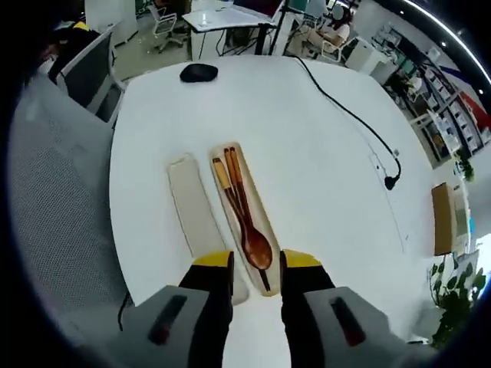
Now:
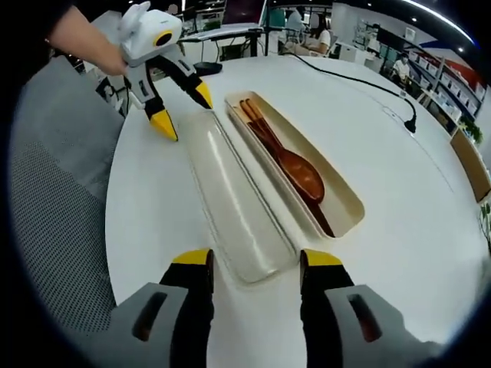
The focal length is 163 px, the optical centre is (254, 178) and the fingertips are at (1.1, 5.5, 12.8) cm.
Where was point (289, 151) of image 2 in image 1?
[256, 230]
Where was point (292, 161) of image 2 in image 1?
[255, 241]
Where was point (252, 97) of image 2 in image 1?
[236, 148]
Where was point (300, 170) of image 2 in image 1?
[258, 248]
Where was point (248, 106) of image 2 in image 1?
[230, 162]
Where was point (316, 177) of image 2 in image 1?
[268, 252]
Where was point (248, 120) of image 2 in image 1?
[228, 183]
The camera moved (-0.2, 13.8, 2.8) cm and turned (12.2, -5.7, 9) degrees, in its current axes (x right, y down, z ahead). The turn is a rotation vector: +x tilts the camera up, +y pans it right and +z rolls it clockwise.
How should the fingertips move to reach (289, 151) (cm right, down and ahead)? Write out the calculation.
Same point in image 1: (256, 230)
Lens distortion: small
Without the rotation = (256, 230) rotated by (-12.2, 5.7, -9) degrees = (285, 270)
Disparity in y = 270 - 151 = 119 px
Pixels from centre = 270 - 178 = 92 px
Depth = (focal length * move down - pixels from centre * move ahead) / disparity = (163 * 13.8 - 92 * 2.8) / 119 = (2249.4 - 257.6) / 119 = 1991.8 / 119 = 16.7 cm
Right of the camera ≈ 3.7 cm
Down from the camera ≈ -2.9 cm
From the fingertips = (right, down, depth) - fingertips = (3.7, -2.9, 16.7) - (1.1, 5.5, 12.8) = (2.6, -8.4, 3.9) cm
Between the fingers? no
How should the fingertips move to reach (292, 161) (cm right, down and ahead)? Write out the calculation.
Same point in image 1: (255, 241)
Lens distortion: small
Without the rotation = (255, 241) rotated by (-12.2, 5.7, -9) degrees = (286, 283)
Disparity in y = 283 - 161 = 122 px
Pixels from centre = 283 - 178 = 105 px
Depth = (focal length * move down - pixels from centre * move ahead) / disparity = (163 * 13.8 - 105 * 2.8) / 122 = (2249.4 - 294) / 122 = 1955.4 / 122 = 16.0 cm
Right of the camera ≈ 3.9 cm
Down from the camera ≈ -1.8 cm
From the fingertips = (right, down, depth) - fingertips = (3.9, -1.8, 16.0) - (1.1, 5.5, 12.8) = (2.8, -7.3, 3.2) cm
Between the fingers? no
